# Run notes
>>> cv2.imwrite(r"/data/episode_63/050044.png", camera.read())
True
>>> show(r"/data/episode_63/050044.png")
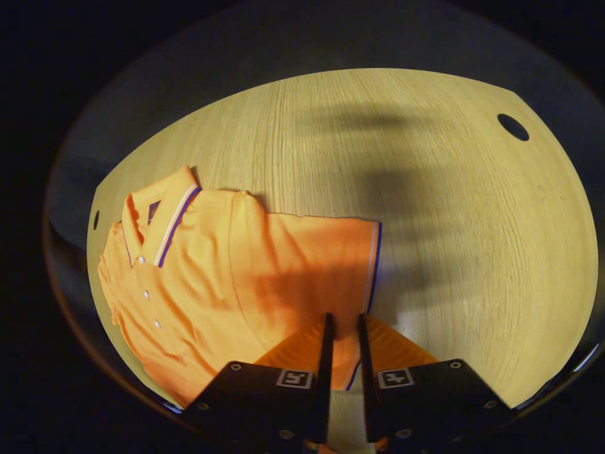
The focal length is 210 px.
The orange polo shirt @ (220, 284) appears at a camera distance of 15.4 centimeters.
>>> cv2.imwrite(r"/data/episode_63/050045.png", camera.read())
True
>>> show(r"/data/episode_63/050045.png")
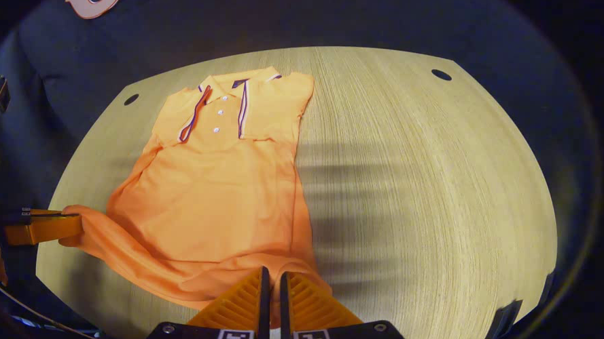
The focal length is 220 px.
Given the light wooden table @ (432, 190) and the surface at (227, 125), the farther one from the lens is the surface at (227, 125).
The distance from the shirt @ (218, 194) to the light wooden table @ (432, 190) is 25.7 centimeters.
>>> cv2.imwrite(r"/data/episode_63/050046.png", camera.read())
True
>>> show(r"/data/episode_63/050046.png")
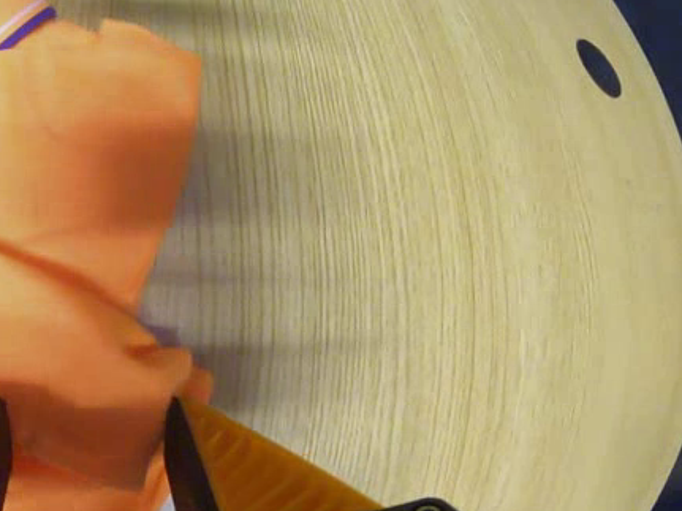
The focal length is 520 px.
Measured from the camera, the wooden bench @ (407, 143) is 22.9 centimeters away.
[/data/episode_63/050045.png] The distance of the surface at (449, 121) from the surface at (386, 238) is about 26.5 centimeters.
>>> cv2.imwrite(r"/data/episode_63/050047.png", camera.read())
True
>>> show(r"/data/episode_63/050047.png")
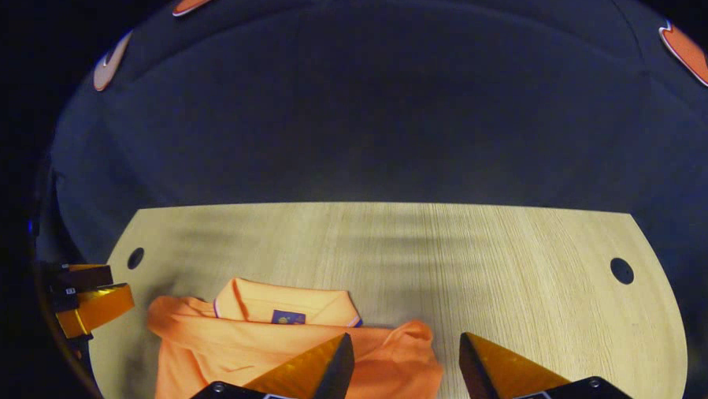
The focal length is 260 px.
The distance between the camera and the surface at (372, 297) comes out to 24.3 centimeters.
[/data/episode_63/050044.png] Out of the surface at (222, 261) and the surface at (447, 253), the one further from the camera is the surface at (222, 261).
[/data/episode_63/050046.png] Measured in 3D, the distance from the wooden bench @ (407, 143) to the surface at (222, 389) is 14.2 centimeters.
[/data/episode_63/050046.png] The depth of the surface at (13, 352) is 12.6 centimeters.
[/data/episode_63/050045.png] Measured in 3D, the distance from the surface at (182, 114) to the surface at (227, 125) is 11.7 centimeters.
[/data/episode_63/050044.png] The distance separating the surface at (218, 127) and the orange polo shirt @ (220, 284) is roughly 21.2 centimeters.
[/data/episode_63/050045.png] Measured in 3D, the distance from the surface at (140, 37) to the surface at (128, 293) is 71.6 centimeters.
